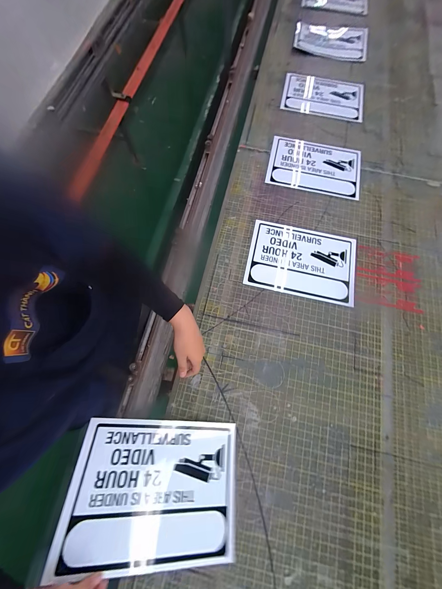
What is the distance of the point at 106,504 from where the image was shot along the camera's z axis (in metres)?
0.425

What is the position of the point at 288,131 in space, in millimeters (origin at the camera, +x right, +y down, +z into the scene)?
(280, -674, 859)

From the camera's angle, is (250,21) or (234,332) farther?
(250,21)

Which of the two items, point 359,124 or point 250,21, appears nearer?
point 359,124

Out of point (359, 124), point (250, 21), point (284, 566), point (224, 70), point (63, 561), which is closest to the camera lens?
point (63, 561)

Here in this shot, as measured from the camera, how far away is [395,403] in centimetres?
57.4

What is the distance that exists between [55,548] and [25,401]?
430mm

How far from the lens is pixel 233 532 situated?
0.469m

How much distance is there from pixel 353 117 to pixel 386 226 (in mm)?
532

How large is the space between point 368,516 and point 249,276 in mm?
675

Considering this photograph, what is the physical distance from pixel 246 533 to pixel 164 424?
0.318 meters

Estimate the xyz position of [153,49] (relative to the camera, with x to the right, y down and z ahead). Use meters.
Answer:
(-0.476, -1.720, 1.455)

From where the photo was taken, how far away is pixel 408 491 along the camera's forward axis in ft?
1.682

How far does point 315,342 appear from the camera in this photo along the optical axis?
0.620 m

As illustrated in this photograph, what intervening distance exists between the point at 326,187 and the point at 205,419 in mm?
896

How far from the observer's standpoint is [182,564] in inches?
16.53

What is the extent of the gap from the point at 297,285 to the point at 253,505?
59.8 cm

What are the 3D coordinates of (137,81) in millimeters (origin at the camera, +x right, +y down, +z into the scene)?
(-606, -1538, 1501)

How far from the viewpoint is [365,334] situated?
62.6 cm

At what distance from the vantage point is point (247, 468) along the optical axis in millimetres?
529

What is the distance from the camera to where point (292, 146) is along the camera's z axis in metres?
0.832

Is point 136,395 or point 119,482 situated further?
point 136,395

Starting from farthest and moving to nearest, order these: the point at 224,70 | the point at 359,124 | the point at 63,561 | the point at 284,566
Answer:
1. the point at 224,70
2. the point at 359,124
3. the point at 284,566
4. the point at 63,561
